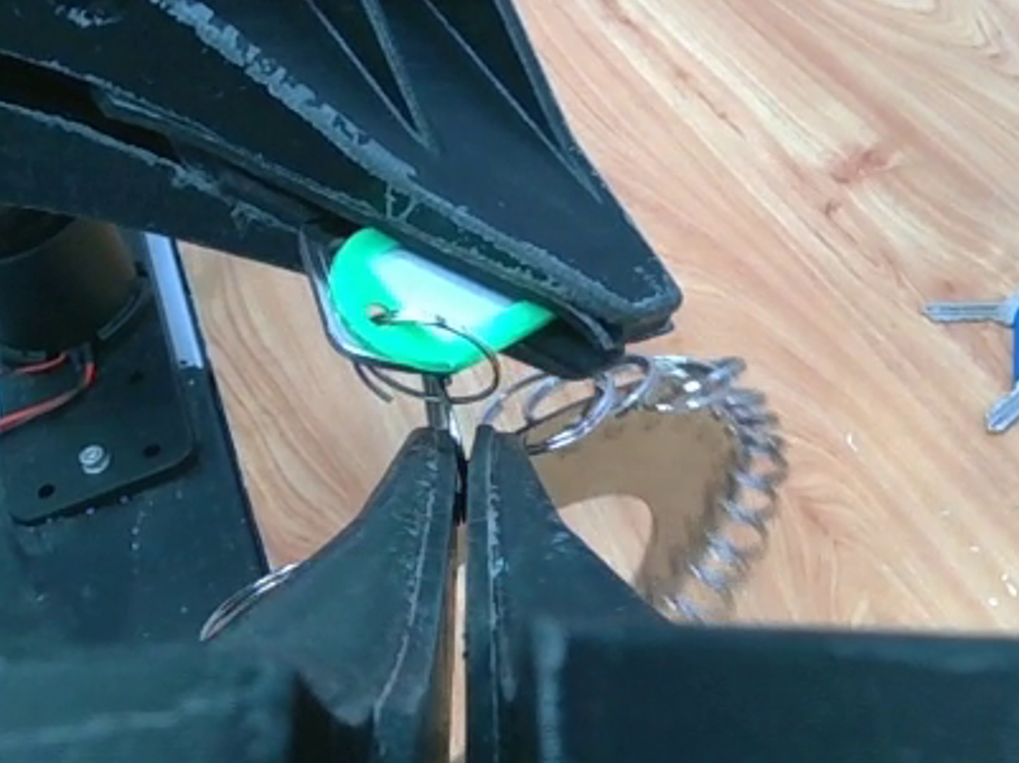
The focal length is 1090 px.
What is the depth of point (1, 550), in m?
0.387
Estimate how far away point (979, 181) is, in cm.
44.4
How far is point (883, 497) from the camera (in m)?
0.355
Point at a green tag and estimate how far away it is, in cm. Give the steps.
Location: (402, 298)
Opposite edges: (329, 273), (498, 350)
Apparent size = √((498 − 329)² + (350 − 273)²) = 186 px
Physical size ≈ 2.2 cm
Depth = focal length × physical size ÷ apparent size = 1090 × 2.2 ÷ 186 = 12.9 cm
